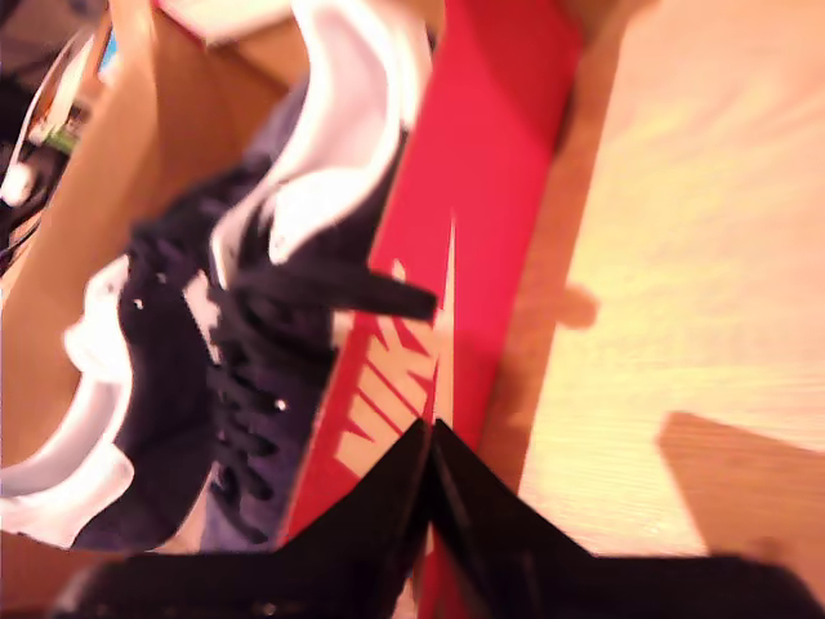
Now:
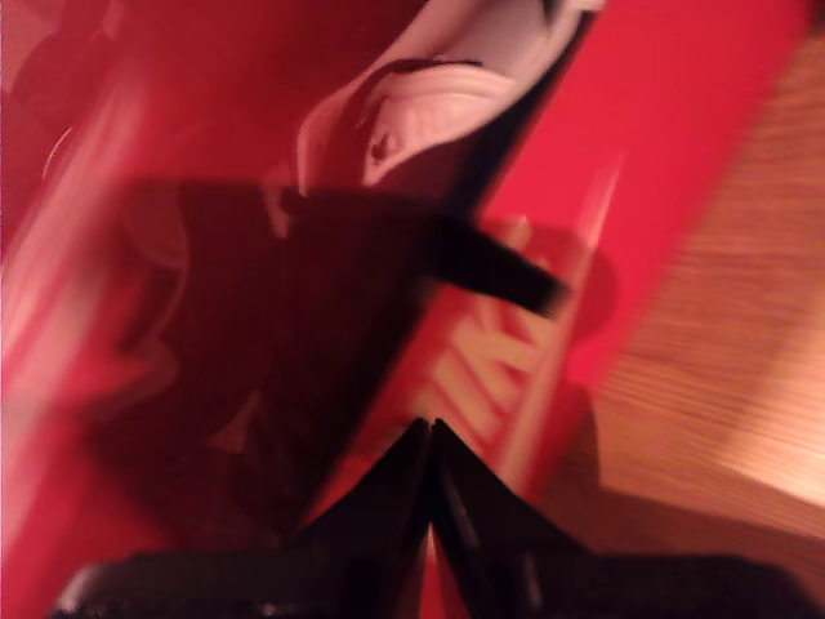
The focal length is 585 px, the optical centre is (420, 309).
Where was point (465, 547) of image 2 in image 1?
on the gripper
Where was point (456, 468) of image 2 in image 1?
on the gripper
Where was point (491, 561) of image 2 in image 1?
on the gripper
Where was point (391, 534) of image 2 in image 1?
on the gripper
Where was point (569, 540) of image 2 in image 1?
on the gripper
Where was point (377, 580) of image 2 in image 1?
on the gripper
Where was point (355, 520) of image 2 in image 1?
on the gripper
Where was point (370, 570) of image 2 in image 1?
on the gripper
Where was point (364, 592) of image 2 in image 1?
on the gripper
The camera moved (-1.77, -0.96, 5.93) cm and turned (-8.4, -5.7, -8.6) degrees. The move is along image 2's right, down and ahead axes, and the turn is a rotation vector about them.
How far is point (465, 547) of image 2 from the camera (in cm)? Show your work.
Same point in image 1: it moves with the camera, so can't triangulate
Estimated depth ≈ 8.3 cm
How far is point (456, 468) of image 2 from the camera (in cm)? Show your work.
Same point in image 1: it moves with the camera, so can't triangulate
Estimated depth ≈ 10.4 cm
